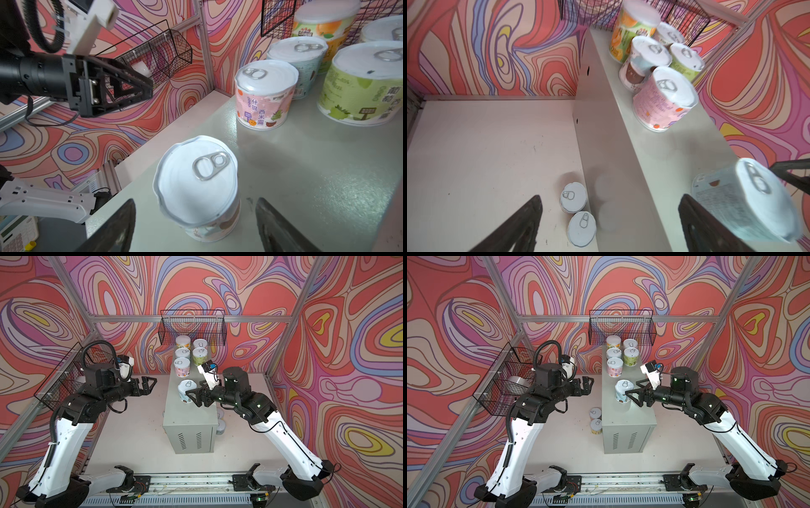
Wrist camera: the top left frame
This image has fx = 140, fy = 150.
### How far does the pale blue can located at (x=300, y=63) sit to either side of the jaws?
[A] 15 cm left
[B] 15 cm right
[B] 15 cm right

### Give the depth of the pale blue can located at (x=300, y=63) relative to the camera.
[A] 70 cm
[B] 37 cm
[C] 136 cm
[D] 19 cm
[D] 19 cm

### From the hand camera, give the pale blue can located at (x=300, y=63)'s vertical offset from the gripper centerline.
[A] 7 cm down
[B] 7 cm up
[B] 7 cm up

